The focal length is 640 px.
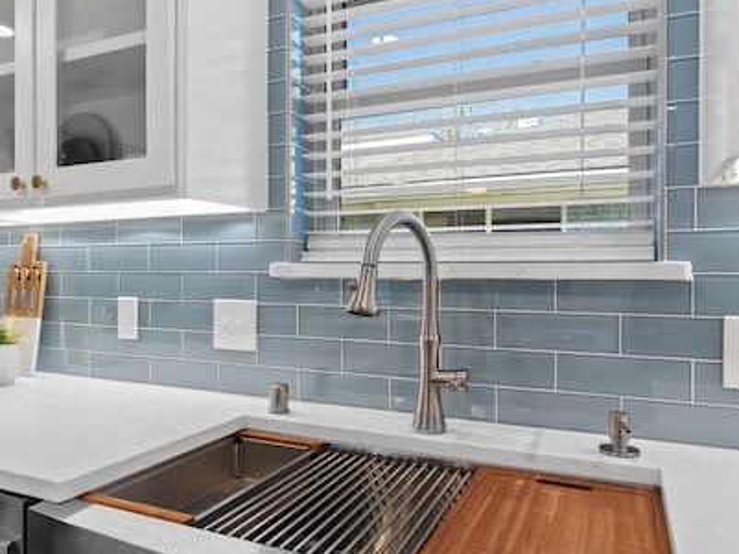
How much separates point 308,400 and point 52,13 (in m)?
1.06

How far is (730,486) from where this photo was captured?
1.01 m

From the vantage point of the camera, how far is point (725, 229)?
1.20 meters

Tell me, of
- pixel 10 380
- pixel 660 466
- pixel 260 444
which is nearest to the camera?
pixel 660 466

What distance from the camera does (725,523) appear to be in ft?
2.87

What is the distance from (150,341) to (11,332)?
382mm

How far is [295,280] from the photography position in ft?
4.98

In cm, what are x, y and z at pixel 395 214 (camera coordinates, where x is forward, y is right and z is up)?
(116, 4, 11)

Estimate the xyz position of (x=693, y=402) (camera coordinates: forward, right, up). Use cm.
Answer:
(122, 58, -23)

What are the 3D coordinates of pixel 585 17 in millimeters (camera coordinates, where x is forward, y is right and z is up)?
(1287, 414, 505)

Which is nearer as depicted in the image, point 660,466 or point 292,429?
point 660,466

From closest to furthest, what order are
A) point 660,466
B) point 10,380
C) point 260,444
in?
point 660,466 < point 260,444 < point 10,380

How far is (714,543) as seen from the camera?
2.64 ft

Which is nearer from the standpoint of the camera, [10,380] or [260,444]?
[260,444]

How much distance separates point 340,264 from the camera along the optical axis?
1.44 metres

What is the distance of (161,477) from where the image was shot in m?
1.11

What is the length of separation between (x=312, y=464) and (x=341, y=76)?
0.87 metres

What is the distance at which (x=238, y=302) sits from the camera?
5.17 feet

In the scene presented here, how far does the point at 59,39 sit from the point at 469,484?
1.28m

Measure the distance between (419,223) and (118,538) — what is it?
715 mm

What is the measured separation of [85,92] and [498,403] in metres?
1.12

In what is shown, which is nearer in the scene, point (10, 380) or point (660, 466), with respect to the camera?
point (660, 466)

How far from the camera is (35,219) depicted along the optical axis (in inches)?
71.1
